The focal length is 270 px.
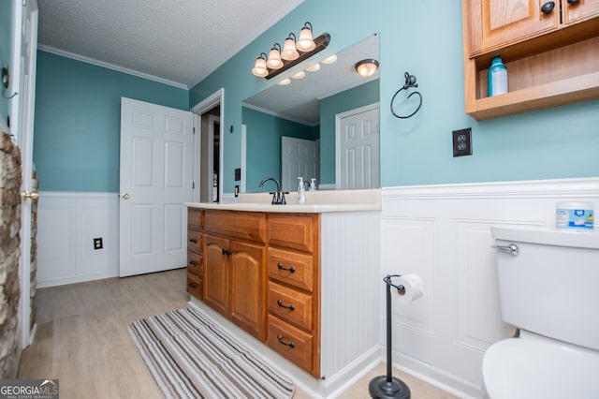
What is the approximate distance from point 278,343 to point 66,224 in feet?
9.12

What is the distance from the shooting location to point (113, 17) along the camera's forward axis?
7.31ft

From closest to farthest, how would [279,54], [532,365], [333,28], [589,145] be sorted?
[532,365] → [589,145] → [333,28] → [279,54]

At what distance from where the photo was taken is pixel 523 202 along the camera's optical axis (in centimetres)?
104

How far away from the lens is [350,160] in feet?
5.46

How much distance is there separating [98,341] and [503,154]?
237 centimetres

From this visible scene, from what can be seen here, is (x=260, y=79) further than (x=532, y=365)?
Yes

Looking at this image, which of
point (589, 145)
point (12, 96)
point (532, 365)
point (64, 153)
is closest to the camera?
point (532, 365)

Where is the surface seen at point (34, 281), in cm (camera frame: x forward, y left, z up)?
(182, 179, -55)

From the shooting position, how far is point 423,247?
4.35 ft

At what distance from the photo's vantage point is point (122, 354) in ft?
4.94

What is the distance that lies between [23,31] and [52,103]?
1.62m

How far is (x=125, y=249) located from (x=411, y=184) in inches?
120

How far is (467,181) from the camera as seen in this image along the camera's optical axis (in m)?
1.19

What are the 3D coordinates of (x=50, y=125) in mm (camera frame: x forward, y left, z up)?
(2715, 2515, 750)

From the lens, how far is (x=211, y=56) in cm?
282

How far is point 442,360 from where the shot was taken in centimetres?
126

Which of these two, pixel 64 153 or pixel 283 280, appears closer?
pixel 283 280

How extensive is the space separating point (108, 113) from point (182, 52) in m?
1.14

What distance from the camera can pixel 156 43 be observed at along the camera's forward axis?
8.48 ft

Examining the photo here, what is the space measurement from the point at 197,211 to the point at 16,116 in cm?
109

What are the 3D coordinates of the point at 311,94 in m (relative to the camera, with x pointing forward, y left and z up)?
(1.92, -0.08, 0.75)

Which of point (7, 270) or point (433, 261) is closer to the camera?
point (7, 270)
